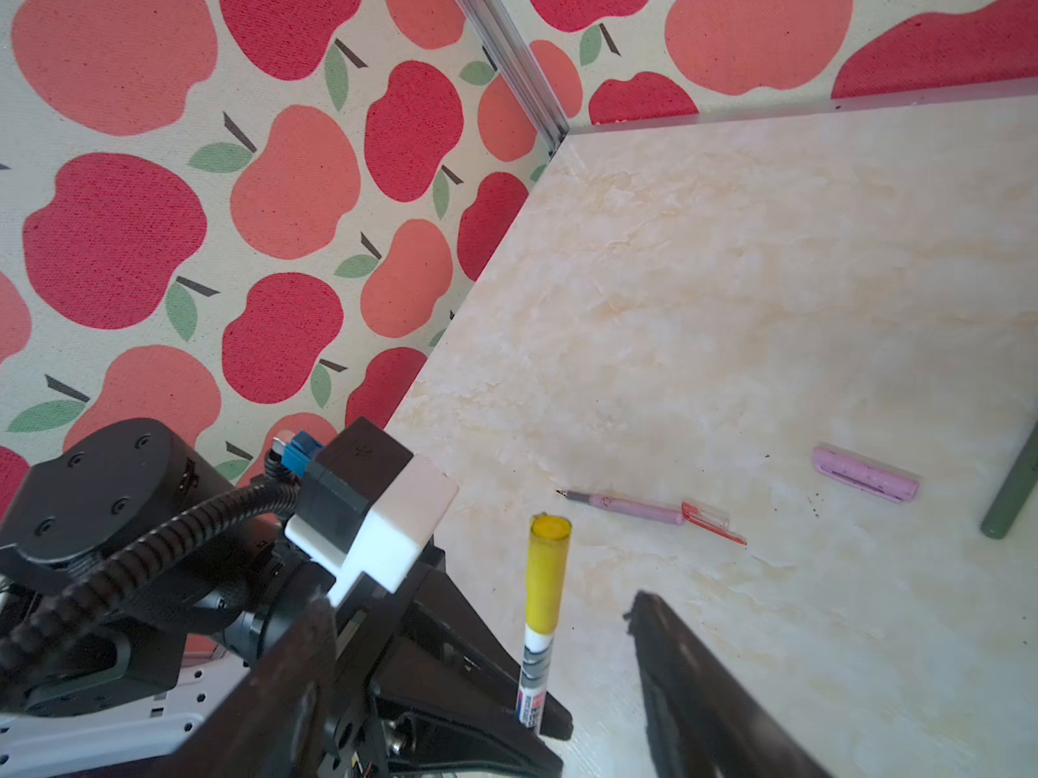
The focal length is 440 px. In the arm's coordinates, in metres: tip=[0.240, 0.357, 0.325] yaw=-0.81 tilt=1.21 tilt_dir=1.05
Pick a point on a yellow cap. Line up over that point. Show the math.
Yellow cap: pixel (549, 579)
Going straight down, the gripper lands at: (758, 683)
Error right in the picture: about -0.002 m
Error up in the picture: about 0.015 m
Picture right, in the arm's axes = (cos(yaw), sin(yaw)) = (cos(-0.81), sin(-0.81)) = (0.689, -0.724)
Picture up, in the arm's axes = (-sin(yaw), cos(yaw)) = (0.724, 0.689)
Move = error right * picture right + error up * picture up = -0.002 * (0.689, -0.724) + 0.015 * (0.724, 0.689) = (0.009, 0.012) m
New position = tip + move = (0.240, 0.357) + (0.009, 0.012) = (0.249, 0.369) m
Distance to move = sqrt(0.009^2 + 0.012^2) = 0.015 m
Already lined up (within 0.02 m)? 0.015 < 0.02, so yes
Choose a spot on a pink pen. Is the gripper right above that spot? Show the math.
Pink pen: pixel (636, 506)
Going straight down, the gripper lands at: (758, 683)
Error right in the picture: about -0.054 m
Error up in the picture: about 0.126 m
Picture right, in the arm's axes = (cos(yaw), sin(yaw)) = (cos(-0.81), sin(-0.81)) = (0.689, -0.724)
Picture up, in the arm's axes = (-sin(yaw), cos(yaw)) = (0.724, 0.689)
Move = error right * picture right + error up * picture up = -0.054 * (0.689, -0.724) + 0.126 * (0.724, 0.689) = (0.054, 0.126) m
New position = tip + move = (0.240, 0.357) + (0.054, 0.126) = (0.294, 0.483) m
Distance to move = sqrt(0.054^2 + 0.126^2) = 0.137 m
Lined up (within 0.02 m)? 0.137 >= 0.02, so no
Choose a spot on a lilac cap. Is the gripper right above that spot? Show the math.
Lilac cap: pixel (865, 472)
Going straight down, the gripper lands at: (758, 683)
Error right in the picture: about 0.107 m
Error up in the picture: about 0.109 m
Picture right, in the arm's axes = (cos(yaw), sin(yaw)) = (cos(-0.81), sin(-0.81)) = (0.689, -0.724)
Picture up, in the arm's axes = (-sin(yaw), cos(yaw)) = (0.724, 0.689)
Move = error right * picture right + error up * picture up = 0.107 * (0.689, -0.724) + 0.109 * (0.724, 0.689) = (0.153, -0.002) m
New position = tip + move = (0.240, 0.357) + (0.153, -0.002) = (0.393, 0.355) m
Distance to move = sqrt(0.153^2 + (-0.002)^2) = 0.153 m
Lined up (within 0.02 m)? 0.153 >= 0.02, so no
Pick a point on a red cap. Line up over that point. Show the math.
Red cap: pixel (714, 522)
Going straight down, the gripper lands at: (758, 683)
Error right in the picture: about 0.004 m
Error up in the picture: about 0.101 m
Picture right, in the arm's axes = (cos(yaw), sin(yaw)) = (cos(-0.81), sin(-0.81)) = (0.689, -0.724)
Picture up, in the arm's axes = (-sin(yaw), cos(yaw)) = (0.724, 0.689)
Move = error right * picture right + error up * picture up = 0.004 * (0.689, -0.724) + 0.101 * (0.724, 0.689) = (0.076, 0.067) m
New position = tip + move = (0.240, 0.357) + (0.076, 0.067) = (0.316, 0.424) m
Distance to move = sqrt(0.076^2 + 0.067^2) = 0.101 m
Already lined up (within 0.02 m)? 0.101 >= 0.02, so no
